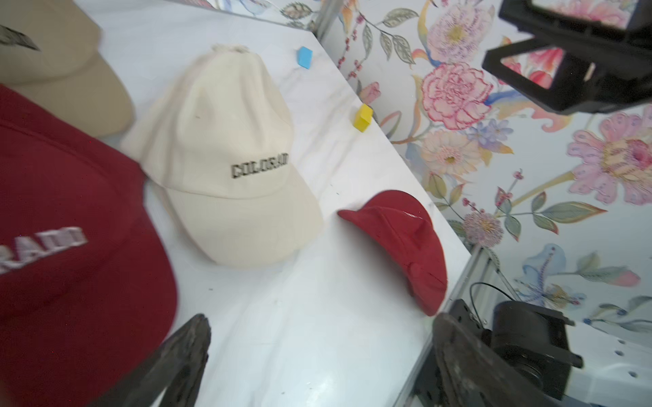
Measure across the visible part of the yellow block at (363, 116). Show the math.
Physical span ≈ 6.0 cm
Edges: (355, 128), (370, 108)
Span in the image = √((370 - 355)² + (128 - 108)²) = 25 px
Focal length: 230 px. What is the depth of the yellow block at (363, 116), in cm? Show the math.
Depth = focal length · physical span / span in the image = 230 · 6.0 / 25 = 55.2 cm
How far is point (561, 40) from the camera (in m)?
0.127
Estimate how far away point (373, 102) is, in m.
0.680
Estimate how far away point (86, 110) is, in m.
0.248
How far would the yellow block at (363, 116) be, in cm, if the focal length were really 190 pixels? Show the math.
Depth = focal length · physical span / span in the image = 190 · 6.0 / 25 = 45.6 cm
